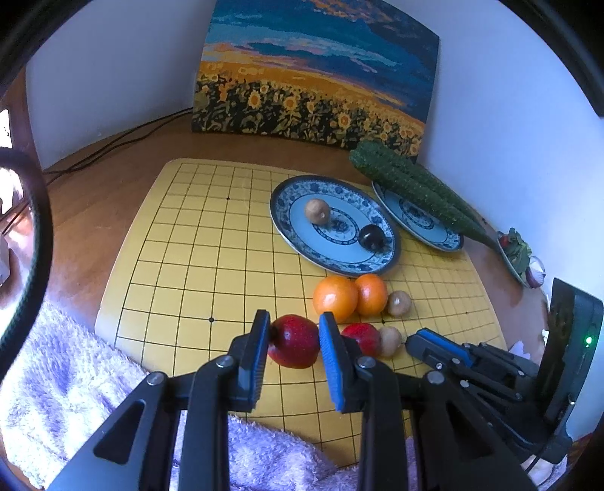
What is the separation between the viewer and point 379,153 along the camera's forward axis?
0.316 meters

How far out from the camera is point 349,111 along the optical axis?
369mm

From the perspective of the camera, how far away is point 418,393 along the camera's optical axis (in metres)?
0.061

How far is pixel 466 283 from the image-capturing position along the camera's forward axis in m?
0.258

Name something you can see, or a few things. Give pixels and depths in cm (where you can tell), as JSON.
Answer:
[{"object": "tabletop", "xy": [87, 234]}, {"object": "red apple", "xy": [295, 342], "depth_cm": 11.6}]

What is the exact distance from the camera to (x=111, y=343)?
0.118 m

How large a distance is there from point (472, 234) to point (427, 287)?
0.507 ft

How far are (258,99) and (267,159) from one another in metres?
0.127

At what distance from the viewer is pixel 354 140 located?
408 millimetres

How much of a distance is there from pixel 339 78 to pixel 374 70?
84mm

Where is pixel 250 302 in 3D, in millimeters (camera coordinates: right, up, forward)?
(-31, -34, 170)

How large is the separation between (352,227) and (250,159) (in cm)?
17.3

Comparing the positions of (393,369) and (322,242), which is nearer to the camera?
(393,369)

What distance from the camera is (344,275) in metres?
0.188

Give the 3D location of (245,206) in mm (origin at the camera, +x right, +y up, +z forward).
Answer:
(-48, 53, 234)

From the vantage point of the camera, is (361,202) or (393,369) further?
(361,202)

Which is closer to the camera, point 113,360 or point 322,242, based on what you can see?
point 113,360

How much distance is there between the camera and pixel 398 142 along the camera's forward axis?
429 millimetres
